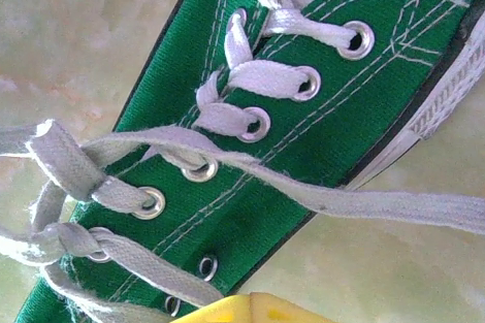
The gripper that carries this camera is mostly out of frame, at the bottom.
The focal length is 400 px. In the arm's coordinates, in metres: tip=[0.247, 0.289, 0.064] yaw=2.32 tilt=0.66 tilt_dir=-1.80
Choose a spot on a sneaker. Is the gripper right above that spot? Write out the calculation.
Sneaker: at (323, 116)
Where the gripper would land: (309, 274)
Error right in the image ≈ 0.015 m
Error up in the image ≈ 0.049 m
Image right, in the arm's axes = (cos(yaw), sin(yaw)) = (cos(2.32), sin(2.32)) = (-0.681, 0.732)
Image up, in the arm's axes = (-sin(yaw), cos(yaw)) = (-0.732, -0.681)
Move = error right · image right + error up · image up = 0.015 · (-0.681, 0.732) + 0.049 · (-0.732, -0.681) = (-0.046, -0.022) m
Target = tip + move = (0.247, 0.289) + (-0.046, -0.022) = (0.201, 0.267) m
Distance to move = √((-0.046)² + (-0.022)²) = 0.051 m
Lined up (within 0.02 m)? 0.051 ≥ 0.02, so no
